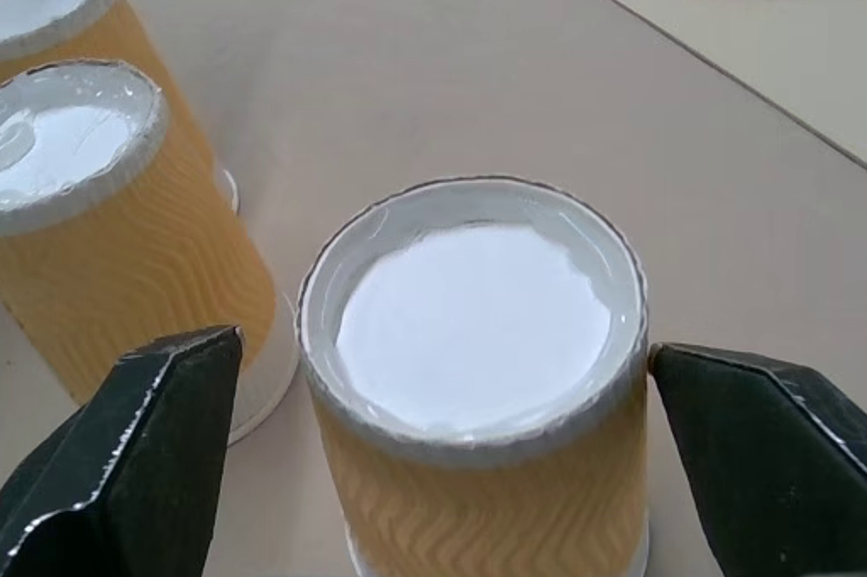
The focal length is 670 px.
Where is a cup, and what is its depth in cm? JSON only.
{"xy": [68, 183], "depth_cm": 13.0}
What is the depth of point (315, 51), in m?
0.307
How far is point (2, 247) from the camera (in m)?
0.134
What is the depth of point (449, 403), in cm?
8.9
